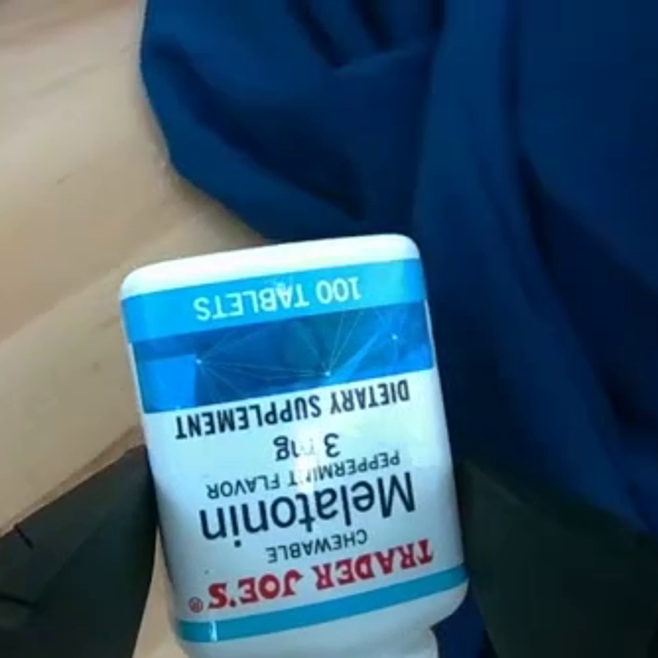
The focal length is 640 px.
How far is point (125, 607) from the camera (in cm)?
8.4
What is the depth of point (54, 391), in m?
0.165
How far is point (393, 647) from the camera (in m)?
0.095
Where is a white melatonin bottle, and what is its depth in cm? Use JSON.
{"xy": [294, 444], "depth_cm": 9.3}
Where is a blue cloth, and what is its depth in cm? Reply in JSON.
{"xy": [601, 235], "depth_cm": 10.2}
